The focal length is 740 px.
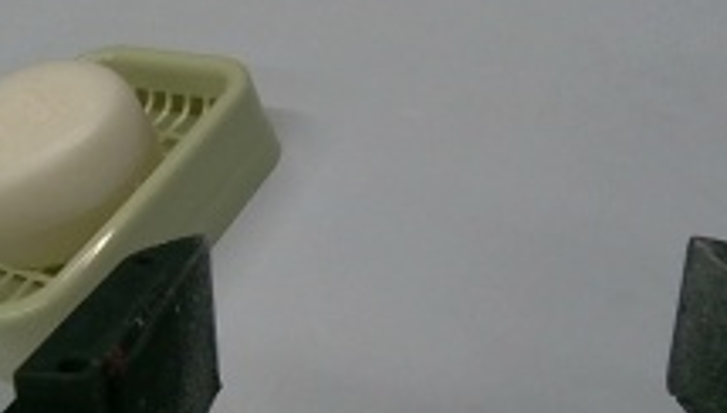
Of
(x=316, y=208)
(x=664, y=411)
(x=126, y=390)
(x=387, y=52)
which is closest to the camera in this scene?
(x=126, y=390)

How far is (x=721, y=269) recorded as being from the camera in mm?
89

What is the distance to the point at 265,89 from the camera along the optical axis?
0.988 ft

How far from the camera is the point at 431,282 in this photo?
8.35 inches

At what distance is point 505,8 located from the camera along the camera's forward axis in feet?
1.01

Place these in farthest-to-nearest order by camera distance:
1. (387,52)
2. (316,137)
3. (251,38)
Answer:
(251,38), (387,52), (316,137)

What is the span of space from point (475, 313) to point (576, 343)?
29mm

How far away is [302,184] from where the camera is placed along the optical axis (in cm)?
25.4

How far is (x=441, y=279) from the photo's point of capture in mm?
212

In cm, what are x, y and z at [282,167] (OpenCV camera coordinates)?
(-2.8, -1.3, 26.2)

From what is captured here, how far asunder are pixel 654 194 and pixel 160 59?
17.5 centimetres

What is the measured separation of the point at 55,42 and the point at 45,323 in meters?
0.22

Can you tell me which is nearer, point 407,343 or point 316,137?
point 407,343

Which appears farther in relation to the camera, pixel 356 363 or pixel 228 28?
pixel 228 28

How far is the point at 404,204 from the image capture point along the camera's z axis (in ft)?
0.78

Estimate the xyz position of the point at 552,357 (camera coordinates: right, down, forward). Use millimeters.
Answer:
(49, 39, 187)

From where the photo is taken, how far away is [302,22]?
0.33 meters

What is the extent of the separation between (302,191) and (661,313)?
121 millimetres

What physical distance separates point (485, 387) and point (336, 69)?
0.16 metres

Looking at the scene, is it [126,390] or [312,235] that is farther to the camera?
[312,235]

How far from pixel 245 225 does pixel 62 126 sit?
0.06 meters

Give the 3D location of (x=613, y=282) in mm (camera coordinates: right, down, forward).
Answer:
(69, 21, 200)

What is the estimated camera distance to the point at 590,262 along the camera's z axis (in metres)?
0.21
